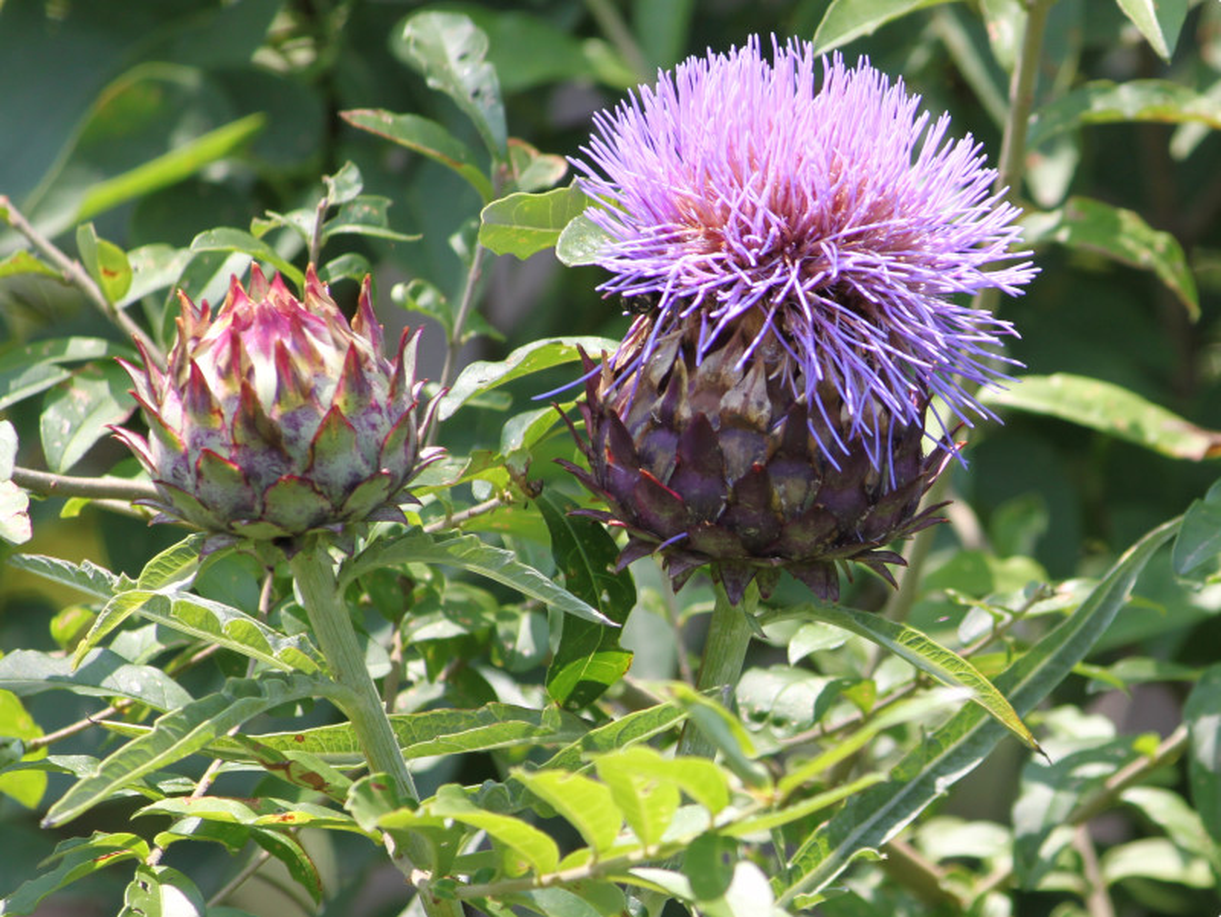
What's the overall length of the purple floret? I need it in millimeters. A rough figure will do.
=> 72
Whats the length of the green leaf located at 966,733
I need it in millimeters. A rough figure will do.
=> 82
